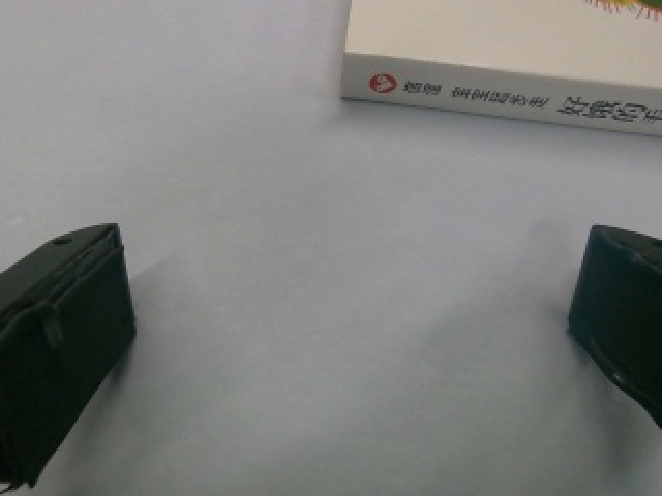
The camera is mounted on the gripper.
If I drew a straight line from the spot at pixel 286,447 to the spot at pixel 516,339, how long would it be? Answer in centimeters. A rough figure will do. Close to 5 cm.
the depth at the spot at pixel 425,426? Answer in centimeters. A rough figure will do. The spot at pixel 425,426 sits about 9 cm away.
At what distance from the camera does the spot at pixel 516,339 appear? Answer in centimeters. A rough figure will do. The depth is 10 cm.
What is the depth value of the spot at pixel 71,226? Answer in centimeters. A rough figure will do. About 11 cm from the camera.
